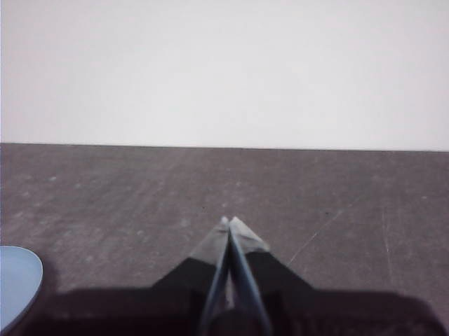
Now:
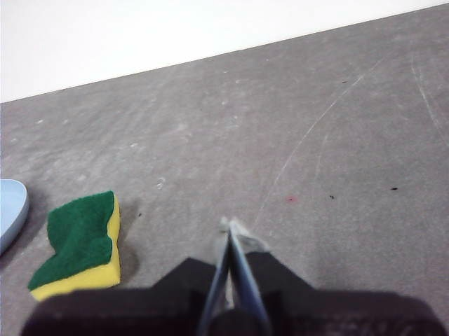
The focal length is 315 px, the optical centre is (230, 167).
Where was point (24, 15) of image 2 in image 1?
[61, 78]
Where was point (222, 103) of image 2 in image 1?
[223, 205]
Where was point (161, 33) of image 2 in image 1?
[178, 120]
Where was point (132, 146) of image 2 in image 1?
[138, 233]
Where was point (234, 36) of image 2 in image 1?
[241, 135]
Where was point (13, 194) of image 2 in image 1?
[28, 266]
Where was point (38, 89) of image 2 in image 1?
[54, 139]
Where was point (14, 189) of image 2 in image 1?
[29, 260]
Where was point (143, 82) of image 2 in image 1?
[154, 159]
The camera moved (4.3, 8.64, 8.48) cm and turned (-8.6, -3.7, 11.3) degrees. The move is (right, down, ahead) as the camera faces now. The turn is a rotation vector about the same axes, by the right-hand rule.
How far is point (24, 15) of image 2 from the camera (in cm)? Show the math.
In image 1: (61, 78)
Lens distortion: small
With the camera's turn undone = (61, 78) rotated by (8.6, 3.7, -11.3) degrees = (60, 63)
Disparity in y = 63 - 15 = 48 px
Pixels from centre = 63 - 167 = -104 px
Depth = (focal length * move down - pixels from centre * move ahead) / disparity = (315 * 8.64 - (-104) * 8.48) / 48 = (2721.6 - (-881.92)) / 48 = 3603.52 / 48 = 75.1 cm
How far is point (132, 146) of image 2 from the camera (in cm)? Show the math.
In image 1: (138, 233)
Lens distortion: small
With the camera's turn undone = (138, 233) rotated by (8.6, 3.7, -11.3) degrees = (171, 198)
Disparity in y = 198 - 146 = 52 px
Pixels from centre = 198 - 167 = 31 px
Depth = (focal length * move down - pixels from centre * move ahead) / disparity = (315 * 8.64 - 31 * 8.48) / 52 = (2721.6 - 262.88) / 52 = 2458.72 / 52 = 47.3 cm
